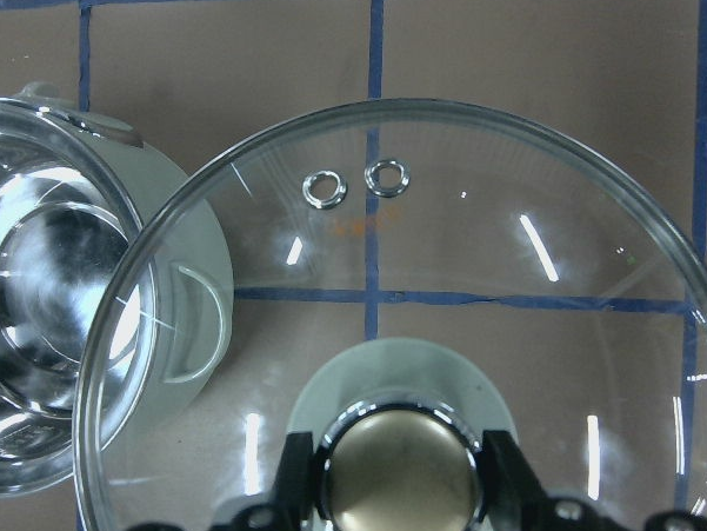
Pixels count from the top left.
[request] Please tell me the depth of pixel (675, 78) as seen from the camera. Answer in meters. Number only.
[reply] 0.386
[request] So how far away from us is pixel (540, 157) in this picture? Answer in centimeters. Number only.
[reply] 20.8
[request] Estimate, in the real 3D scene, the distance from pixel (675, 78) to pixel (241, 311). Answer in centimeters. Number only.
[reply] 36.4
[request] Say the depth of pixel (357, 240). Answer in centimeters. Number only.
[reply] 40.0
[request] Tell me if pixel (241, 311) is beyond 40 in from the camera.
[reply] No.
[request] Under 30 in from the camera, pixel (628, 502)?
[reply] Yes.
